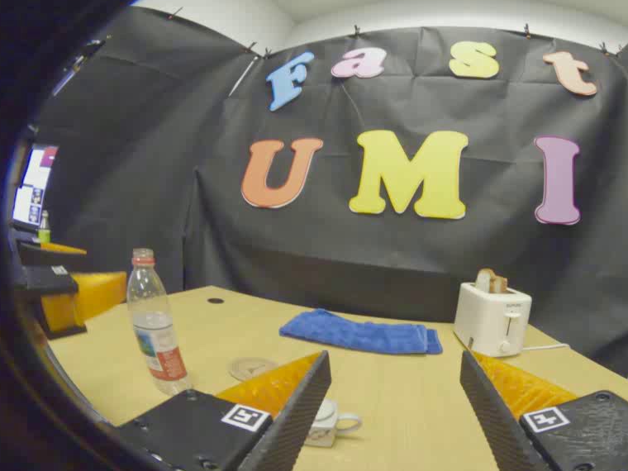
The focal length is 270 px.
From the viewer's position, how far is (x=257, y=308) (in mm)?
792

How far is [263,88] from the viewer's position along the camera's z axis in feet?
3.815

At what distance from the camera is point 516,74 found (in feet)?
2.118

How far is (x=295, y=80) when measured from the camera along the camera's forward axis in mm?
1096

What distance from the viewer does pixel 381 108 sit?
34.49 inches

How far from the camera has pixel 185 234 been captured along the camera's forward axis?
1140mm

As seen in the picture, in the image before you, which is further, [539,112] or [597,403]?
[539,112]

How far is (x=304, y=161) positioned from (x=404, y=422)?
93.9 centimetres

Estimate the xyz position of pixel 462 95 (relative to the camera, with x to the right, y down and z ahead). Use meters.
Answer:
(0.470, -0.583, 0.744)

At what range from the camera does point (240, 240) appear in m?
1.053

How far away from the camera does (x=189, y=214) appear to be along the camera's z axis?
1.142 metres

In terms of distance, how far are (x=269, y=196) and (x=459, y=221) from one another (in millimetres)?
682

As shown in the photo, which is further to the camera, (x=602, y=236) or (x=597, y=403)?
(x=602, y=236)

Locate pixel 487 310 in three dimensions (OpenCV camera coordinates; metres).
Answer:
(0.346, 0.172, 0.451)

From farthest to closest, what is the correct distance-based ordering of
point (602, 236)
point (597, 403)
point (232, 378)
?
point (602, 236) → point (232, 378) → point (597, 403)

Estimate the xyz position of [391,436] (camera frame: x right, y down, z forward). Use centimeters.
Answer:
(7.0, 27.1, 23.1)

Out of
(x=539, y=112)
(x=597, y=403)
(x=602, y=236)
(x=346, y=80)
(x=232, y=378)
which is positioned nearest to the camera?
(x=597, y=403)

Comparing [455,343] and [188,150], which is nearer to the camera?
[455,343]

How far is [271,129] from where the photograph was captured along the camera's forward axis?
3.582ft

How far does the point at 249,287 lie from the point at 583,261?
1187 mm

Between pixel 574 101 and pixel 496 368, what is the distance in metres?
1.077

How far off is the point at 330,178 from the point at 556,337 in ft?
3.165

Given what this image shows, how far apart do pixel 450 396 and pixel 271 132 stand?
1.168 metres
